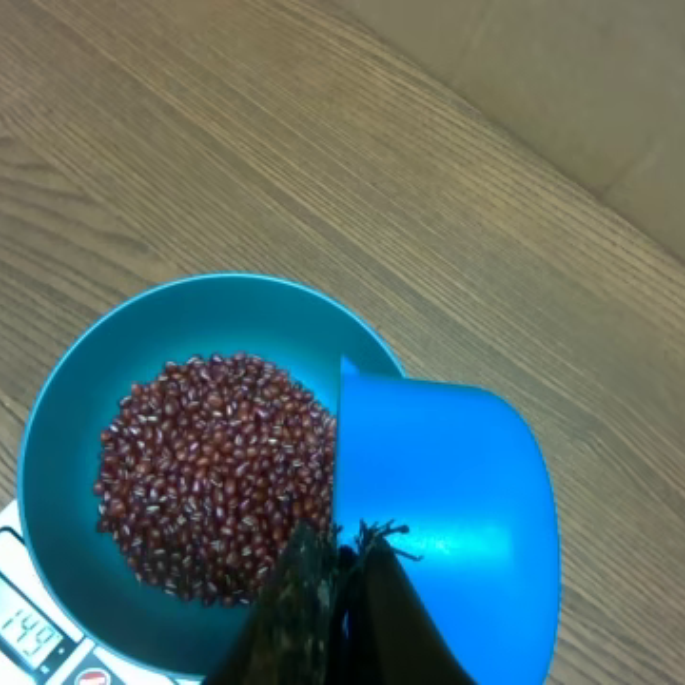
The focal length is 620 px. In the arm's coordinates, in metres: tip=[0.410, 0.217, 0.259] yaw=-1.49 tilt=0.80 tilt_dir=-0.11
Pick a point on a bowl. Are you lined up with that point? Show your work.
Bowl: pixel (217, 313)
Where the gripper would land if it went straight down: (266, 566)
Offset right in the picture ~ -0.032 m
Offset up in the picture ~ 0.116 m
Picture right, in the arm's axes = (cos(yaw), sin(yaw)) = (cos(-1.49), sin(-1.49)) = (0.081, -0.997)
Picture up, in the arm's axes = (-sin(yaw), cos(yaw)) = (0.997, 0.081)
Move = offset right * picture right + offset up * picture up = -0.032 * (0.081, -0.997) + 0.116 * (0.997, 0.081) = (0.113, 0.041) m
Target = tip + move = (0.410, 0.217) + (0.113, 0.041) = (0.523, 0.258) m
Length of the move = sqrt(0.113**2 + 0.041**2) = 0.120 m
Lined up (within 0.02 m)? 0.120 >= 0.02, so no
